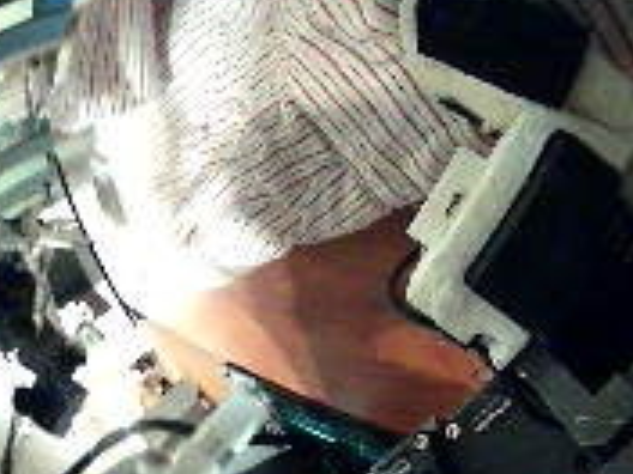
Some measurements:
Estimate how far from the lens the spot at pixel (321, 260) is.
It's roughly 160 millimeters from the lens.
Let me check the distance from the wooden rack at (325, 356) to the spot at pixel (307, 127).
There isn't a wooden rack in this view.
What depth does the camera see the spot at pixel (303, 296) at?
The spot at pixel (303, 296) sits about 186 millimeters away.
